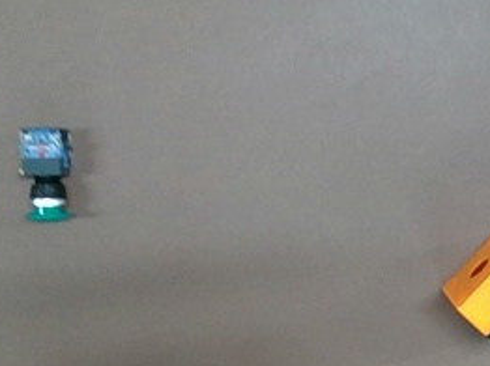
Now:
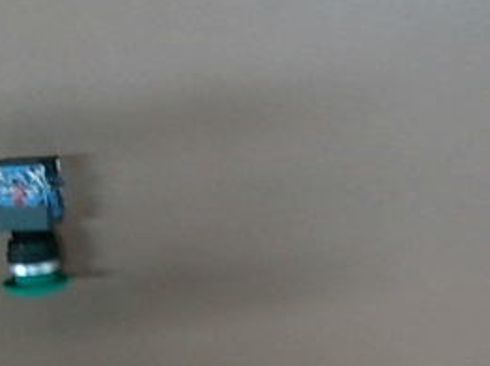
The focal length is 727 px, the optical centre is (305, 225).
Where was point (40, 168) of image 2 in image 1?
[57, 134]
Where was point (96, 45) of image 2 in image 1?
[99, 55]
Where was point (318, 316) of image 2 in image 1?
[247, 248]
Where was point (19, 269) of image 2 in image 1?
[37, 203]
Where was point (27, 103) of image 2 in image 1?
[51, 93]
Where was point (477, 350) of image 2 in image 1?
[361, 276]
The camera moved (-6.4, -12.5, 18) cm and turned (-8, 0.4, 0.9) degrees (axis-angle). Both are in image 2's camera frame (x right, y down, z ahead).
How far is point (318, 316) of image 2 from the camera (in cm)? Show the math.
In image 1: (247, 248)
Lens distortion: small
Without the rotation = (247, 248) rotated by (8, -0.4, -0.9) degrees = (241, 147)
Parallax in y = 147 − 316 = -169 px
Pixels from centre = 147 − 225 = -78 px
Depth = (focal length × move down − pixels from centre × move ahead) / parallax = (727 × (-12.5) − (-78) × 18) / (-169) = (-9087.5 − (-1404)) / (-169) = -7683.5 / (-169) = 45.5 cm
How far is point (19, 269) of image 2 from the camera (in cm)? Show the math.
In image 1: (37, 203)
Lens distortion: small
Without the rotation = (37, 203) rotated by (8, -0.4, -0.9) degrees = (26, 104)
Parallax in y = 104 − 269 = -165 px
Pixels from centre = 104 − 225 = -121 px
Depth = (focal length × move down − pixels from centre × move ahead) / parallax = (727 × (-12.5) − (-121) × 18) / (-165) = (-9087.5 − (-2178)) / (-165) = -6909.5 / (-165) = 41.9 cm
